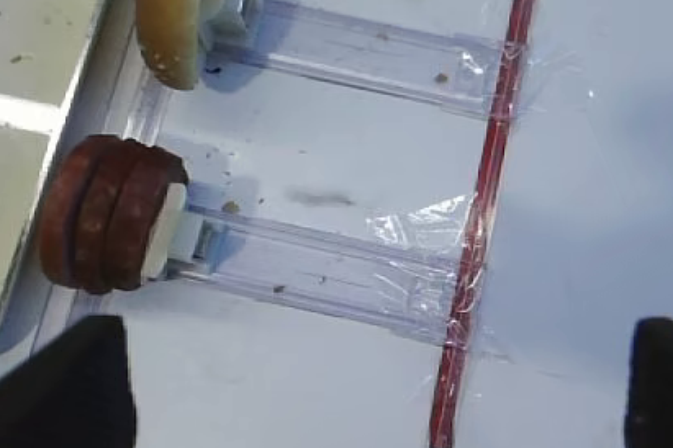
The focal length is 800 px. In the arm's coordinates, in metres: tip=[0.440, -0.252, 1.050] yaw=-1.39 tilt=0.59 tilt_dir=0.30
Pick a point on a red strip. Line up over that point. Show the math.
Red strip: pixel (480, 218)
Going straight down, the gripper lands at: (417, 344)
Offset right in the picture: about 0.030 m
Offset up in the picture: about 0.058 m
Picture right, in the arm's axes = (cos(yaw), sin(yaw)) = (cos(-1.39), sin(-1.39)) = (0.180, -0.984)
Picture up, in the arm's axes = (-sin(yaw), cos(yaw)) = (0.984, 0.180)
Move = offset right * picture right + offset up * picture up = 0.030 * (0.180, -0.984) + 0.058 * (0.984, 0.180) = (0.062, -0.019) m
Target = tip + move = (0.440, -0.252) + (0.062, -0.019) = (0.502, -0.271) m
Distance to move = sqrt(0.062^2 + (-0.019)^2) = 0.065 m
Lined up before moving (within 0.02 m)? 0.065 >= 0.02, so no
